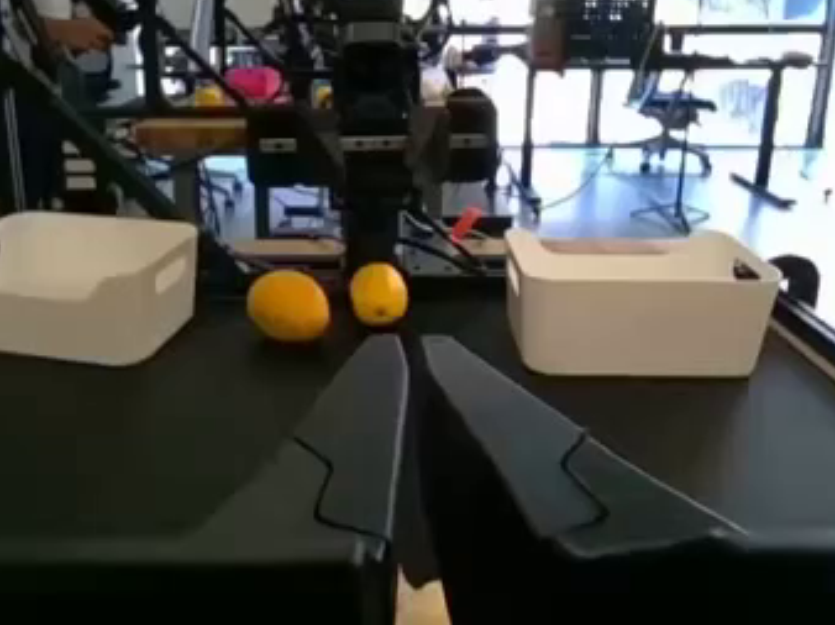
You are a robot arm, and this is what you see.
Query: teleop here, will the round yellow fruit located at (290, 307) fit between the pads at 3.9 cm open? True or false?
Result: False.
Query: How far is the round yellow fruit located at (290, 307) located from the white basket located at (82, 317) in centimetres? Digits only.
Result: 16.3
Query: Could you estimate how far the white basket located at (82, 317) is from the camera in centimetres? Digits only.
Result: 63.3
